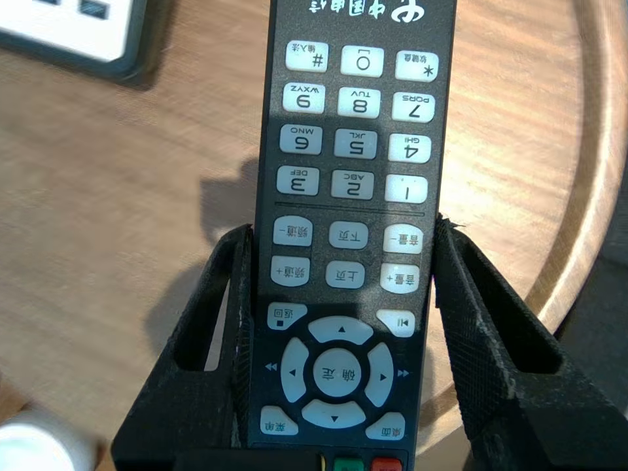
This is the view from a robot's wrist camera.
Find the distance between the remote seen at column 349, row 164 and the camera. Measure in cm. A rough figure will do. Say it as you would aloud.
Ten centimetres.

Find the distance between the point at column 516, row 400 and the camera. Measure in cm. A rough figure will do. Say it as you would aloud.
Six centimetres.

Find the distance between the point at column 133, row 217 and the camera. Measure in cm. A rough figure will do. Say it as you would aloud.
Twenty-three centimetres.

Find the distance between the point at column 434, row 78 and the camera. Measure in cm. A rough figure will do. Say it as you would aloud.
Ten centimetres.

